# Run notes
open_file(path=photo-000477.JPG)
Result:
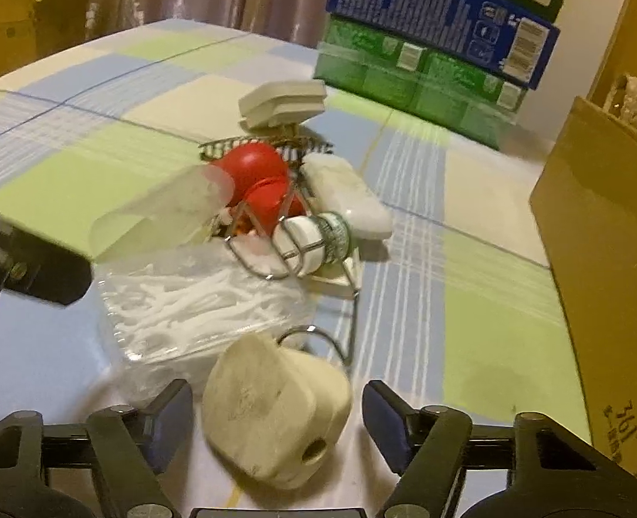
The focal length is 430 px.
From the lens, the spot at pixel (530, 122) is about 89.9 cm away.
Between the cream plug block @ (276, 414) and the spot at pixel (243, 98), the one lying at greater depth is the spot at pixel (243, 98).
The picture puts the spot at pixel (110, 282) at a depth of 16.6 cm.
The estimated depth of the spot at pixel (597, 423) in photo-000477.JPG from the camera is 19.7 cm.
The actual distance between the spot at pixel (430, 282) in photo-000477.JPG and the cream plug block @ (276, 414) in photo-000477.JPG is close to 17.8 cm.
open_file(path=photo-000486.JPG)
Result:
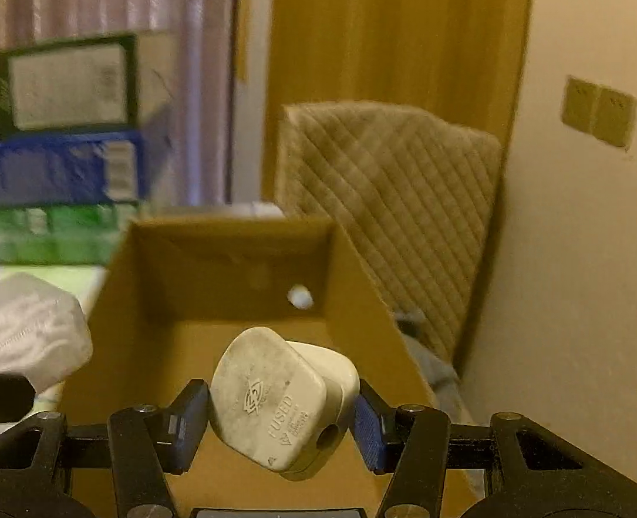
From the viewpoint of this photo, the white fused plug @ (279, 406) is 11.7 cm away.
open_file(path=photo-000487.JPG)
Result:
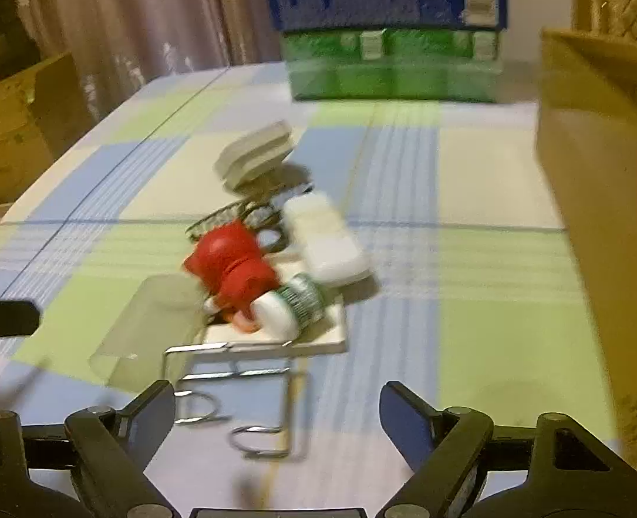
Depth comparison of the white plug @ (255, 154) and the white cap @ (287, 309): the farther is the white plug.
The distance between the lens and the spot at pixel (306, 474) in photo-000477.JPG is 11.7 cm.
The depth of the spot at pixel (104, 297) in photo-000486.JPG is 31.2 cm.
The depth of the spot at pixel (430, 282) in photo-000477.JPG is 27.1 cm.
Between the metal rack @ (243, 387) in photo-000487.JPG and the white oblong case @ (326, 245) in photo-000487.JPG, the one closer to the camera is the metal rack.
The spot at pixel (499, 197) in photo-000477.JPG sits 41.2 cm from the camera.
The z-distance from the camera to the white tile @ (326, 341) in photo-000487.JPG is 25.0 cm.
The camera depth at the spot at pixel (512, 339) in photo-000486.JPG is 84.3 cm.
